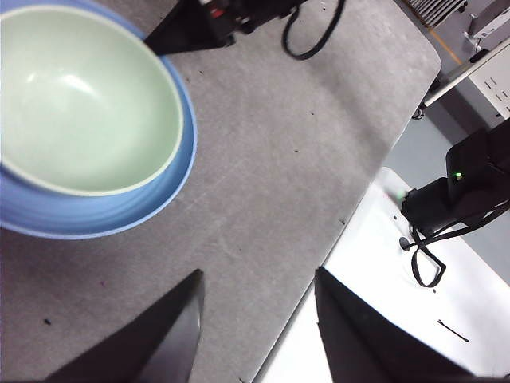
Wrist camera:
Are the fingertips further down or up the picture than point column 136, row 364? up
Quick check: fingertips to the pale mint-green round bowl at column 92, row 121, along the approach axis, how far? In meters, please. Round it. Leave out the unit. 0.19
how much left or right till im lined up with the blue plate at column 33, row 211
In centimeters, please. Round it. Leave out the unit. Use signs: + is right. -15
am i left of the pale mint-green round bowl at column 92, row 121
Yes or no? no
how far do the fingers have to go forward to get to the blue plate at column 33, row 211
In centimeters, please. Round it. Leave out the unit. 11
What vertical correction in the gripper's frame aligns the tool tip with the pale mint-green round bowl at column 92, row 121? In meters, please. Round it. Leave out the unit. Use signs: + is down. -0.02
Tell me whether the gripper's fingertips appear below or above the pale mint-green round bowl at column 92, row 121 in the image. below
